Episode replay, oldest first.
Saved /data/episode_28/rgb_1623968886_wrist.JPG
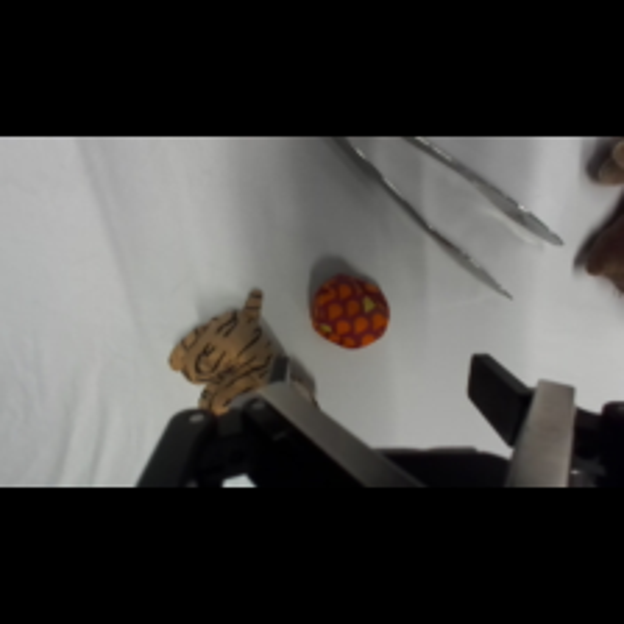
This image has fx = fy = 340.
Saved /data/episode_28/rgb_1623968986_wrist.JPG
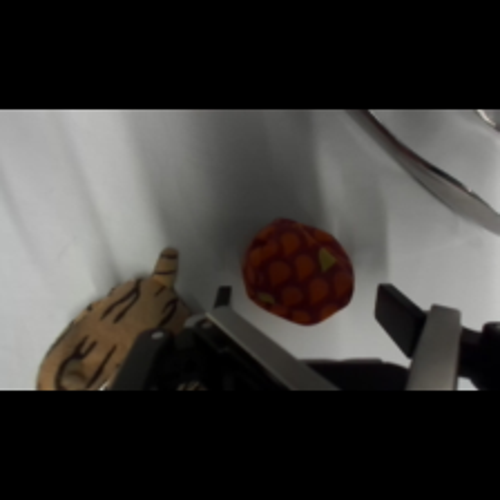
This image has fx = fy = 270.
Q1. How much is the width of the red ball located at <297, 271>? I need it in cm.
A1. About 6.5 cm

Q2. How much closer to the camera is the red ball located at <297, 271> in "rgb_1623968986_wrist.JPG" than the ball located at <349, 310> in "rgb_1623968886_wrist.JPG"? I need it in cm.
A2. 12.2 cm

